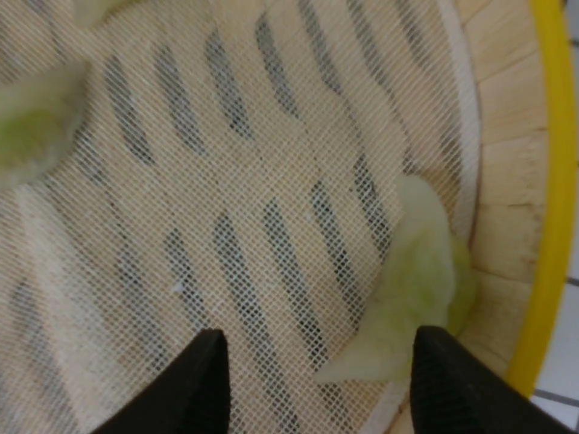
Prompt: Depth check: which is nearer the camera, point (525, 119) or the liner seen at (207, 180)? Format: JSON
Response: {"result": "point (525, 119)"}

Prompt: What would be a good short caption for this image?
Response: Gripper reaching for a pale green piece

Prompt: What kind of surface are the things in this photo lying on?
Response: Beige fabric with dark dashes

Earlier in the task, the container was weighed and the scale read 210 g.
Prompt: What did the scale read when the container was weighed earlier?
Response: The scale read 210 g.

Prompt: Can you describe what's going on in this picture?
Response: Pale green, leaf-like pieces are scattered on a patterned cloth inside a container with a yellow rim. Two dark gripper fingers reach in from the bottom of the view, close to one of the pieces. The picture is a little blurry.

